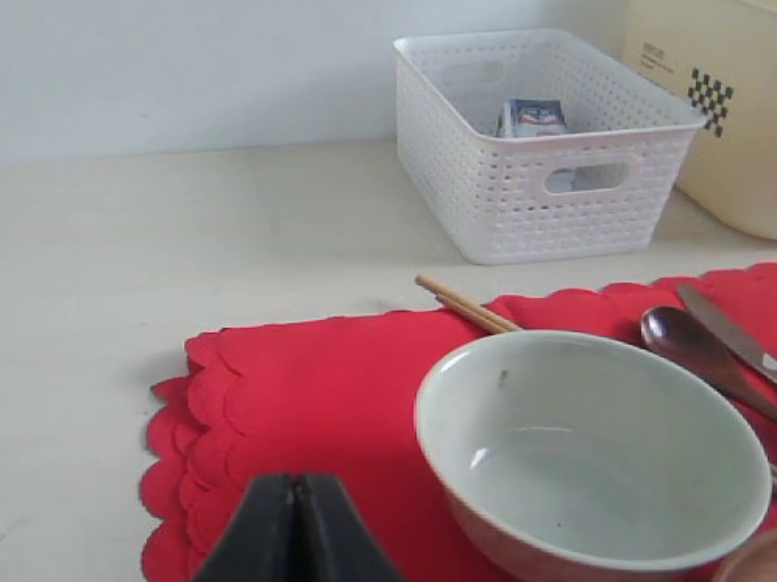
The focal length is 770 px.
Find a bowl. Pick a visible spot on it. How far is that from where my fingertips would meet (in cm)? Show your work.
Where the fingertips would meet: pixel (302, 530), depth ≈ 12.0 cm
Bowl: pixel (592, 456), depth ≈ 35.1 cm
Forward = object depth - fingertip depth = 35.1 - 12.0 = 23.1 cm
Right of the fingertips ≈ 13.5 cm
Down from the fingertips ≈ 2.7 cm
Distance = √(forward² + right² + down²) = √(23.1² + 13.5² + 2.7²) = 26.9 cm
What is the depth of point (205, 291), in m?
0.485
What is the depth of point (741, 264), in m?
0.500
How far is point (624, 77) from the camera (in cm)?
54.1
